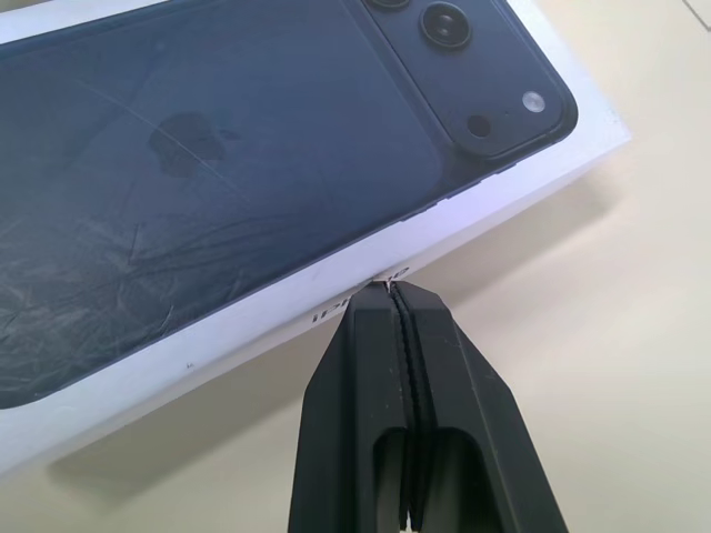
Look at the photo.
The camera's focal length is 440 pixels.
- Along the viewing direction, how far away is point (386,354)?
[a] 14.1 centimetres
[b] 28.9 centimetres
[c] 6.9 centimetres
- c
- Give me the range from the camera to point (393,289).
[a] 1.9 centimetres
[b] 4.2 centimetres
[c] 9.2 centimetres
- c
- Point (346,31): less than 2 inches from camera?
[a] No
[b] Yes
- a
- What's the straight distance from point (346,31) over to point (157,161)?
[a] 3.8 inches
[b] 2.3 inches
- b
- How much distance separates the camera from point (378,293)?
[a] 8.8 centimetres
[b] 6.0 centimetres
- a
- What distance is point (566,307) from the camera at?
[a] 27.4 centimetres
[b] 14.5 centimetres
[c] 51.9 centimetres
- b
